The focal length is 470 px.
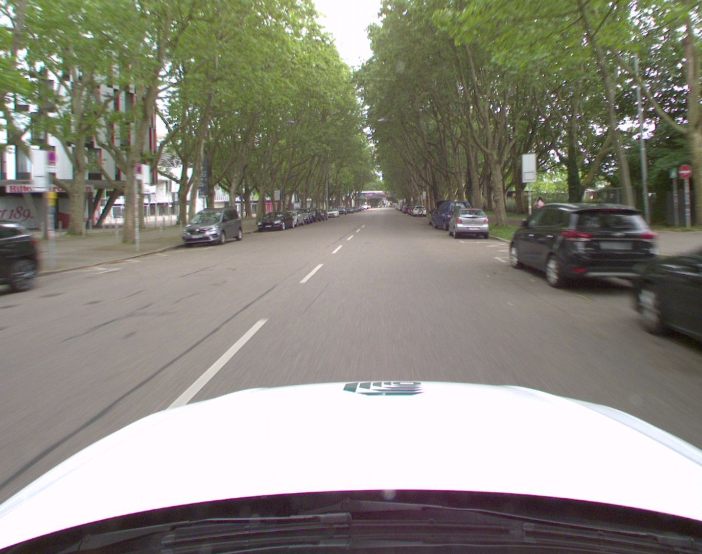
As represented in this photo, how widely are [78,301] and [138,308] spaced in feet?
5.75

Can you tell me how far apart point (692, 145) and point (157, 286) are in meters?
21.7

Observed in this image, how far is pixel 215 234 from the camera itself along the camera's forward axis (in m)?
22.4

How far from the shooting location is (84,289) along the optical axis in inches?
408

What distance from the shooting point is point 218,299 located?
26.9 ft

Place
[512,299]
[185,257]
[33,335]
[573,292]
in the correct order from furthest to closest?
[185,257]
[573,292]
[512,299]
[33,335]

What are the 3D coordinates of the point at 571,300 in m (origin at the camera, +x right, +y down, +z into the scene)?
(3.57, 0.37, 7.64)

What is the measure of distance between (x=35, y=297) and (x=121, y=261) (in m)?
8.02

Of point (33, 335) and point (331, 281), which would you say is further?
point (331, 281)

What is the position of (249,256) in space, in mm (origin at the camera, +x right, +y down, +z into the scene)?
(-3373, -735, 16221)

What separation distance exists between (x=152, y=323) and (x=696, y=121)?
22.7m

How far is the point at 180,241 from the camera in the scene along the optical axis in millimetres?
24798

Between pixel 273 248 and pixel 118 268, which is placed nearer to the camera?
pixel 118 268

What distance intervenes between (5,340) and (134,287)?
393cm

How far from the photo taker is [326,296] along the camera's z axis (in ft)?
27.1

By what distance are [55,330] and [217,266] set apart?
22.2 feet

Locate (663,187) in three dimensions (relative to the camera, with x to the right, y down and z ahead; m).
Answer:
(16.67, -4.66, 24.01)

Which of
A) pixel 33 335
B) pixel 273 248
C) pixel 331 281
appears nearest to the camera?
pixel 33 335

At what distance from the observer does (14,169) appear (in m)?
43.0

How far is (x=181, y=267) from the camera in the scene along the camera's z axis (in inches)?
539

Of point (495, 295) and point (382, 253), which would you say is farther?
point (382, 253)

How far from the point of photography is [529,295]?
804 centimetres

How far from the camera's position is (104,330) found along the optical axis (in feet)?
21.5
